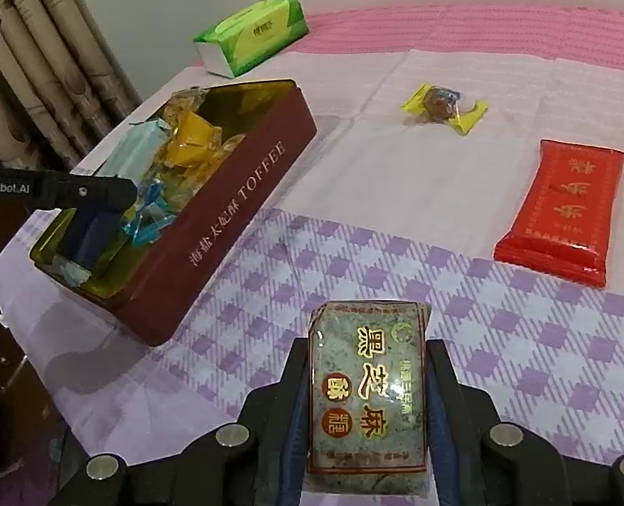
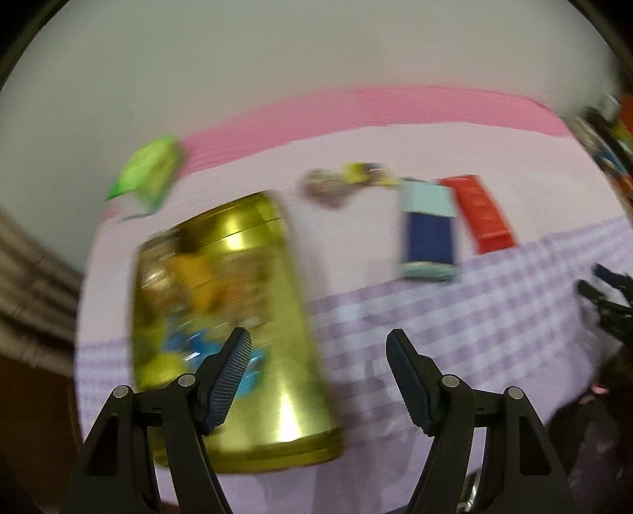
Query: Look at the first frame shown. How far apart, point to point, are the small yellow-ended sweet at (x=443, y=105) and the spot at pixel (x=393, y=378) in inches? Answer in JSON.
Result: {"result_in": 10.4}
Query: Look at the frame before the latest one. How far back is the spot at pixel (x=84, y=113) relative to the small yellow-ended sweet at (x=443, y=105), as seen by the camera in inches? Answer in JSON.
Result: {"result_in": 28.5}
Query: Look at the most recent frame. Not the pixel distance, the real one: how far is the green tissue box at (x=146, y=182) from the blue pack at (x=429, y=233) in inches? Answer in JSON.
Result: {"result_in": 15.1}
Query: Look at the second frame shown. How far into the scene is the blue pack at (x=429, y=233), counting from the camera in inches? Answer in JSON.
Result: {"result_in": 8.7}
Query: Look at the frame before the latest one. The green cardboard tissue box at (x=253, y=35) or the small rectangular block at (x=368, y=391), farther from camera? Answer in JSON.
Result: {"result": "green cardboard tissue box"}
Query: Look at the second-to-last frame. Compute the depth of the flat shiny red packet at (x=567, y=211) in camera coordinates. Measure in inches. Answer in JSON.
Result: {"result_in": 8.3}
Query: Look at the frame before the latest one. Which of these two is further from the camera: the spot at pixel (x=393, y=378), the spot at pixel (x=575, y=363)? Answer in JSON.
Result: {"result": "spot at pixel (x=575, y=363)"}
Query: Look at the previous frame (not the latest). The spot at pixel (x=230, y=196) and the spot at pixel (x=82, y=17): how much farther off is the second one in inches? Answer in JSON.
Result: {"result_in": 25.1}
